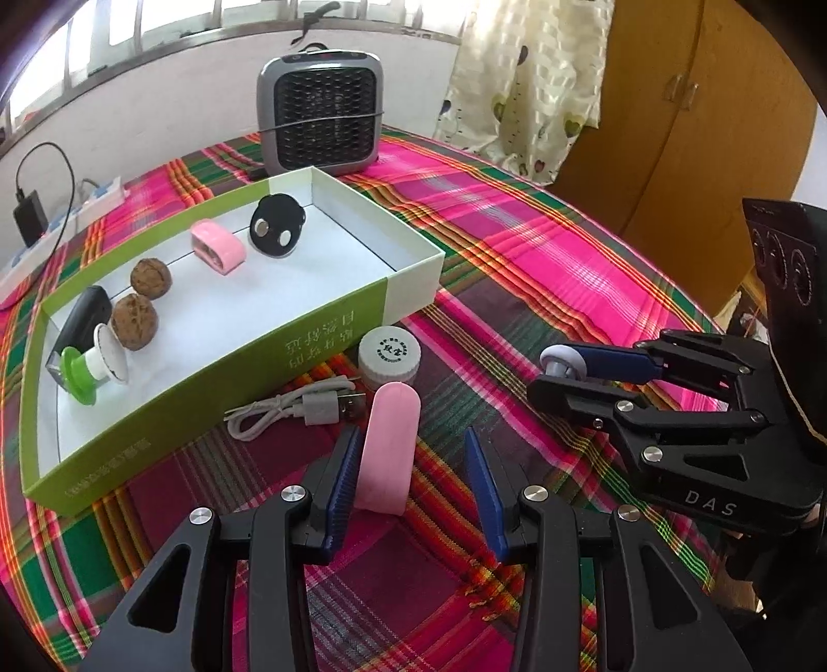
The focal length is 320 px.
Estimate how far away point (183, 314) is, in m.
0.15
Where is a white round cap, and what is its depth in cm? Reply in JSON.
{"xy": [389, 355], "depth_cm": 13.2}
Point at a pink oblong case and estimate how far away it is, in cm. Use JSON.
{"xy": [388, 453], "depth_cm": 10.4}
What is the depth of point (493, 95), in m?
0.54
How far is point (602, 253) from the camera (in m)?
0.26
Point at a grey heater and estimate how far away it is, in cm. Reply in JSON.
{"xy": [324, 117], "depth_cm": 21.6}
